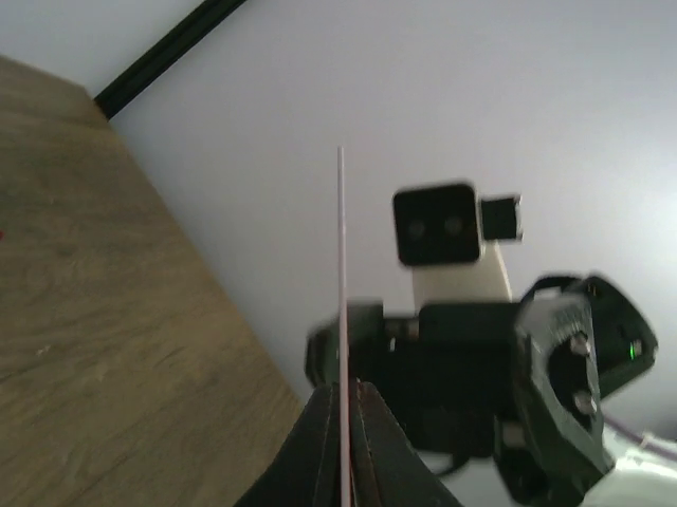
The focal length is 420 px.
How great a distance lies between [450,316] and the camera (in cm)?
19.6

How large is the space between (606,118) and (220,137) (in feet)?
2.041

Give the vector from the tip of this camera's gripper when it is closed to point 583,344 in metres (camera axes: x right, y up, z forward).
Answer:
(0.092, 0.001, 0.063)

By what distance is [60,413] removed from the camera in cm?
32.6

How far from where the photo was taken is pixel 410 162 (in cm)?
67.3

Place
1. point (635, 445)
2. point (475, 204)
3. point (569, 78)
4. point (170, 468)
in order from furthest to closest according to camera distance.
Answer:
point (569, 78), point (170, 468), point (635, 445), point (475, 204)

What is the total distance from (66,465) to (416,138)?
0.599 m

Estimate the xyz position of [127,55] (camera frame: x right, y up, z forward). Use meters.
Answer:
(-0.355, 0.333, 0.675)

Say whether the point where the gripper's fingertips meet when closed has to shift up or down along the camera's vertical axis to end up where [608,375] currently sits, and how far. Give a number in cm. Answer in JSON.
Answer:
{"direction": "down", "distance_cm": 3.4}

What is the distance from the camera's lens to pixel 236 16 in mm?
694

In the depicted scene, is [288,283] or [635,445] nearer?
[635,445]

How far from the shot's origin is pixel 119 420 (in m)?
0.367

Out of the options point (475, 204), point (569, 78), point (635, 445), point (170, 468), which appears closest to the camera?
point (475, 204)

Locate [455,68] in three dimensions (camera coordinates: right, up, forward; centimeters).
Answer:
(17.8, 30.0, 65.2)

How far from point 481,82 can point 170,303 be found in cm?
56.6

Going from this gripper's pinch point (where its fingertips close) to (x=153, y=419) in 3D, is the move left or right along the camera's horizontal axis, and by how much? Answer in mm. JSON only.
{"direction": "left", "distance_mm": 185}

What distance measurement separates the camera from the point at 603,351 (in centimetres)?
23.0

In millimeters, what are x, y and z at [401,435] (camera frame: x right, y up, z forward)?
(10, -29, 67)

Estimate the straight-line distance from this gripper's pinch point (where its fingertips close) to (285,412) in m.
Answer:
0.564

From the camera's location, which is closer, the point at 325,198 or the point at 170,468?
the point at 170,468

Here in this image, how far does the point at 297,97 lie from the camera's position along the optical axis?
0.691 meters

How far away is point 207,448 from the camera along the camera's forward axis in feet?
1.443

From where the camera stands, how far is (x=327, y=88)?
68.2cm

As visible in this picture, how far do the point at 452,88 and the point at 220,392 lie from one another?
1.848 feet

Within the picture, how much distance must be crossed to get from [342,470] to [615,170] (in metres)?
0.728

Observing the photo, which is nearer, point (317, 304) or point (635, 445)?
point (635, 445)

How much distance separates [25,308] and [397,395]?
33.9cm
